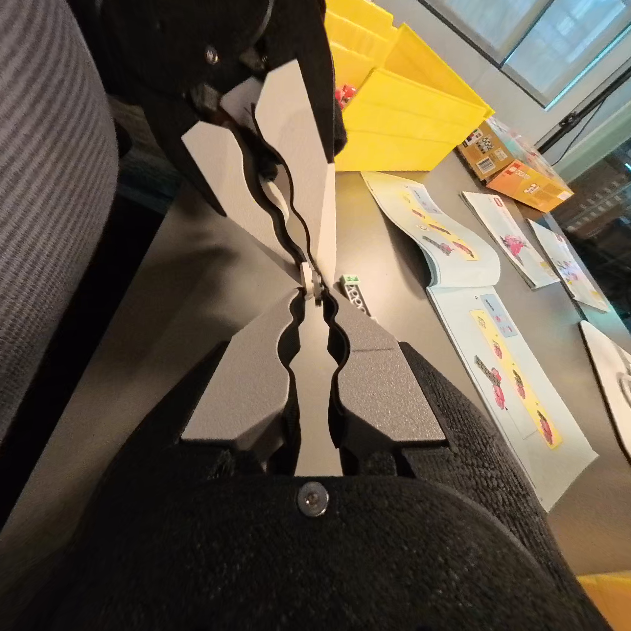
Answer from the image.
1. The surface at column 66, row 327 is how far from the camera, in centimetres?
12.7 cm
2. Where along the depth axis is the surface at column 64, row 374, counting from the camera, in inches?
4.7 in
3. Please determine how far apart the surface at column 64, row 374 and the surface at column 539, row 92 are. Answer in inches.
157.8 in
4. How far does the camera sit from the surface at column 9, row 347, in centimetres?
8.8 cm
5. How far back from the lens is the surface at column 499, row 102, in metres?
2.613 m
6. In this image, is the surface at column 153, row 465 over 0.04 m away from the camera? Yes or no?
Yes
